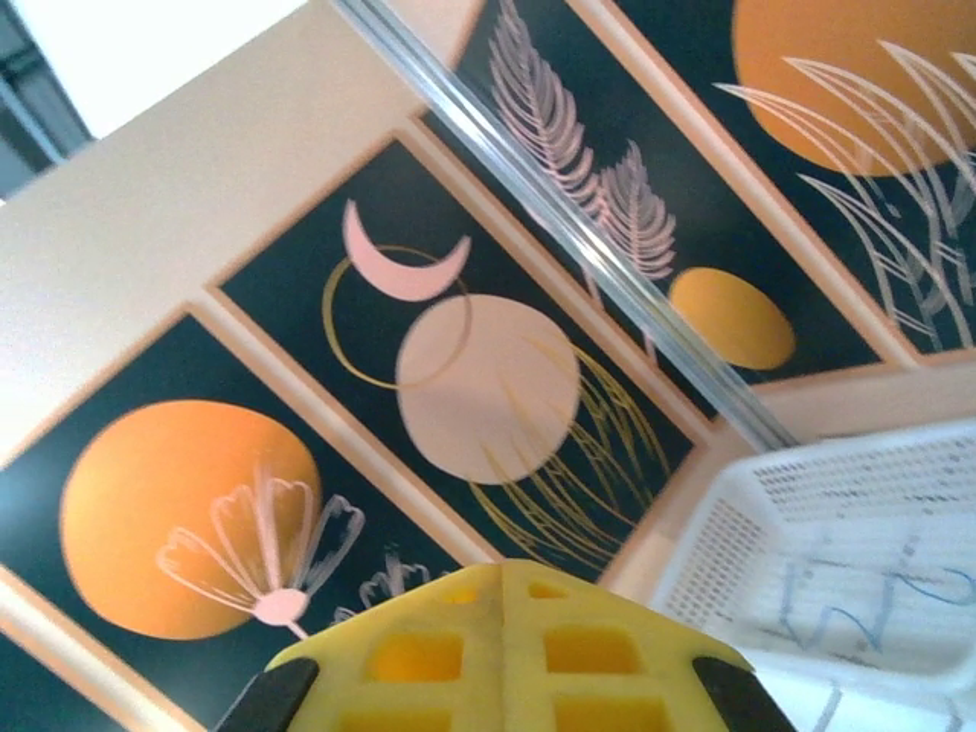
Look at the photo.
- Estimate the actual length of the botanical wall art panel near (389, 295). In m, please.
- ~0.598 m
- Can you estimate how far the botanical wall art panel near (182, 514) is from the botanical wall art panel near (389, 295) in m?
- ~0.350 m
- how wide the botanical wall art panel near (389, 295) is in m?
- ~0.303 m
